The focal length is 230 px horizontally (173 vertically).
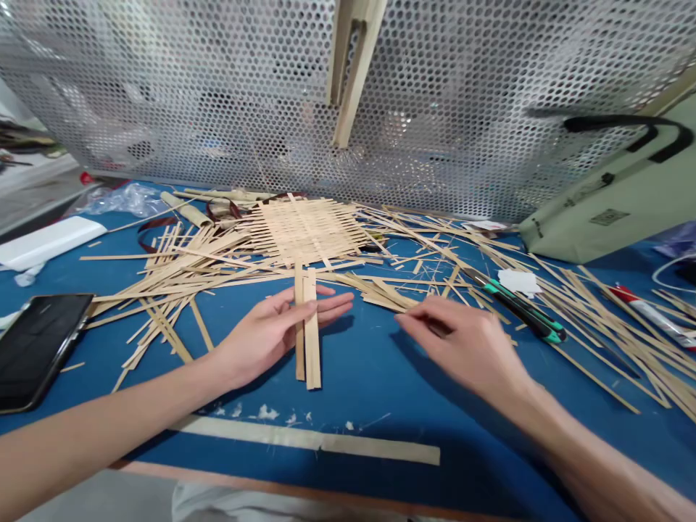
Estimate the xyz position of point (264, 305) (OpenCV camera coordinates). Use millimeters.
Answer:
(-94, 66, 243)

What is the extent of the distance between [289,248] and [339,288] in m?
0.129

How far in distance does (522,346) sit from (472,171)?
425 millimetres

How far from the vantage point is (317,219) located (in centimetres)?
44.8

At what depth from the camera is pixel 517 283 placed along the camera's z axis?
44.8 cm

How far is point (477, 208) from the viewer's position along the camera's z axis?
590 millimetres

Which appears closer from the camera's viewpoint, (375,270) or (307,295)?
(307,295)

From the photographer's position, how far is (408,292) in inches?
15.69

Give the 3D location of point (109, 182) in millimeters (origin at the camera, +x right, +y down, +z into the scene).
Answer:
(-606, -264, 500)

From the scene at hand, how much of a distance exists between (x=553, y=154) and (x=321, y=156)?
42.0cm

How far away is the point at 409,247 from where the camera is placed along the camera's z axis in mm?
493

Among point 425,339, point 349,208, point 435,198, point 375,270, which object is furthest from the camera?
point 435,198

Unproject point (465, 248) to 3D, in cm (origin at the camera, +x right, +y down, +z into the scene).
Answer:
(23.8, -3.5, 51.6)

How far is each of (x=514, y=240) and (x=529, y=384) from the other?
46.4 cm

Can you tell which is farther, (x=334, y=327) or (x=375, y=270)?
(x=375, y=270)

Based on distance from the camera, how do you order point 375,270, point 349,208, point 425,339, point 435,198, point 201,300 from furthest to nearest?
point 435,198, point 349,208, point 375,270, point 201,300, point 425,339

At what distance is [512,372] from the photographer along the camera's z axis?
22.0 cm

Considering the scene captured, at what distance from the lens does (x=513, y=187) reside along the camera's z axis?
1.773 feet

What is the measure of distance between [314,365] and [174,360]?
0.171 meters

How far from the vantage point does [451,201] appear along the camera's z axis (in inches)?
22.70

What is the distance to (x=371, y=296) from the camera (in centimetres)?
36.6

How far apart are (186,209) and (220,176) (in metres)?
0.165

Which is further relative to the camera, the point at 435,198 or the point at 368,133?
the point at 435,198
